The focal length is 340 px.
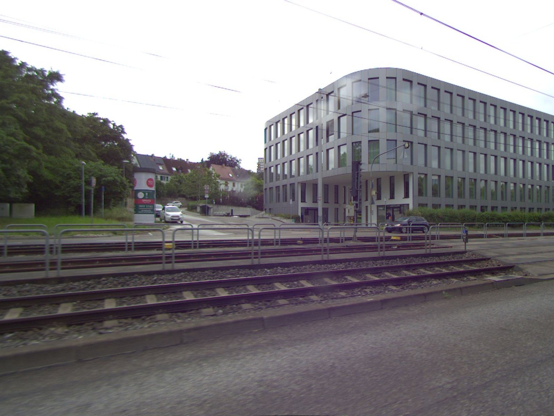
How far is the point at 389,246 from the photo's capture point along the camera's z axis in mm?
12740

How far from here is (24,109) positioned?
2808 cm

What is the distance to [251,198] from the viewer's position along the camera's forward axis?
76744mm

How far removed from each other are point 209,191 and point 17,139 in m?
40.3

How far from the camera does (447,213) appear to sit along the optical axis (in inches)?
1393

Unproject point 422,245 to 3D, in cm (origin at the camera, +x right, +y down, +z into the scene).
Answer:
(596, 147, 1358)

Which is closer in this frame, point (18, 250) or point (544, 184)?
point (18, 250)

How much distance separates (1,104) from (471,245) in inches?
1141

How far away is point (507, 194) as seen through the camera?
48888 millimetres

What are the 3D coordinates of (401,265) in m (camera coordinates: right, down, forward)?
(3.49, 1.54, 9.33)

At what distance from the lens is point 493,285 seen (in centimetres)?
655

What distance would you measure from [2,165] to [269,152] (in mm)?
42804

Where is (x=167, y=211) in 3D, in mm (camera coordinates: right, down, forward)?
(-10143, 370, 32360)

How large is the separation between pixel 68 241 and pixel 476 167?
48.3m

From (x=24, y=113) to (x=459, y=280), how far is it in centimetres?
3248

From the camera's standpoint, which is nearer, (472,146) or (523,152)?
(472,146)

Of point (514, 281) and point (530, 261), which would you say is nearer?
point (514, 281)

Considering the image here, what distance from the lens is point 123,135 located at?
54409mm

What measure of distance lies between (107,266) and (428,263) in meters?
8.40

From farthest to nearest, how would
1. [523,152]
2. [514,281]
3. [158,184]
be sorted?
[158,184], [523,152], [514,281]

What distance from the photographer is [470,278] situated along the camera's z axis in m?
6.54

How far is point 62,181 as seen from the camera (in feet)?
95.1

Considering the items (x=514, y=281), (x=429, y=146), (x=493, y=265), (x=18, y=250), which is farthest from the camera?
(x=429, y=146)
